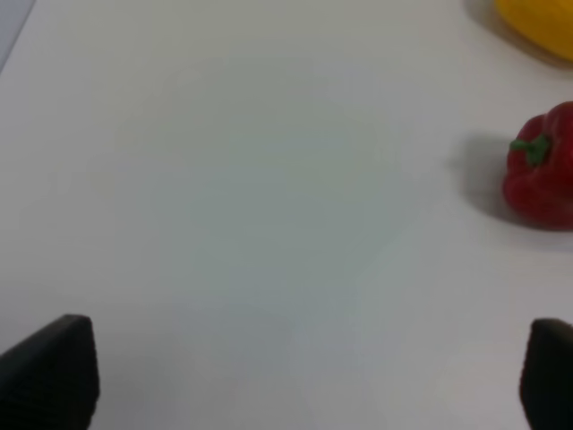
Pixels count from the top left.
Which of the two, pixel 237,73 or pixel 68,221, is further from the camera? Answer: pixel 237,73
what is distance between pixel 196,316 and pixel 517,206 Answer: about 22.9cm
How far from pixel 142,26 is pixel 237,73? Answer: about 8.2cm
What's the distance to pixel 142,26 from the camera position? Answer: about 41.5cm
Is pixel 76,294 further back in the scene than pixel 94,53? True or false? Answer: false
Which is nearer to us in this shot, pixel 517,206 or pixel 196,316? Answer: pixel 196,316
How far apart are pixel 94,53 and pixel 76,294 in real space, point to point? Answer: about 18.2cm
